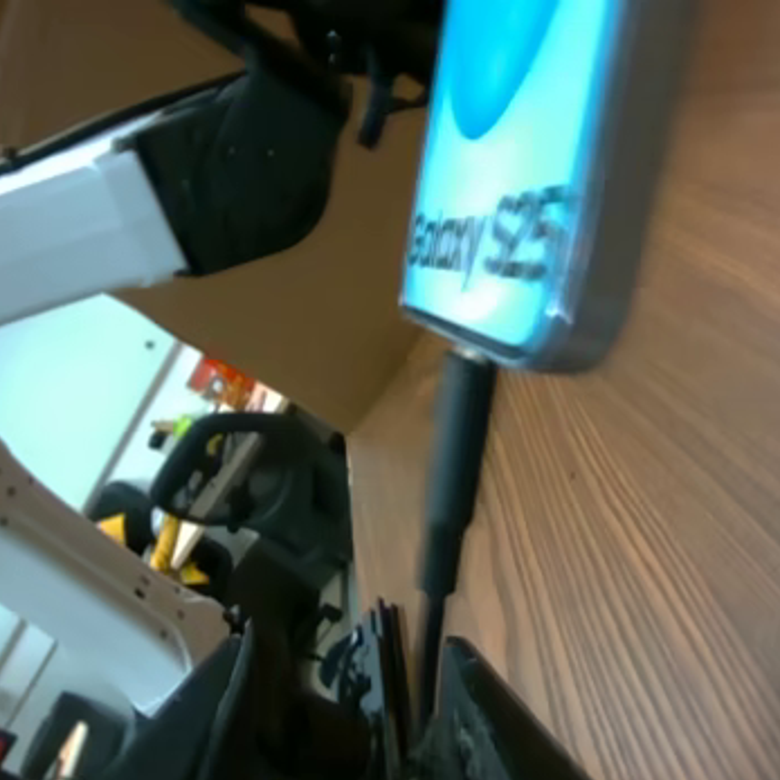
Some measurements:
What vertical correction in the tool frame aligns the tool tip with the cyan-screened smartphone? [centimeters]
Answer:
Up by 6.8 cm
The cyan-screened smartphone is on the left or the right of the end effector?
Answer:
Right
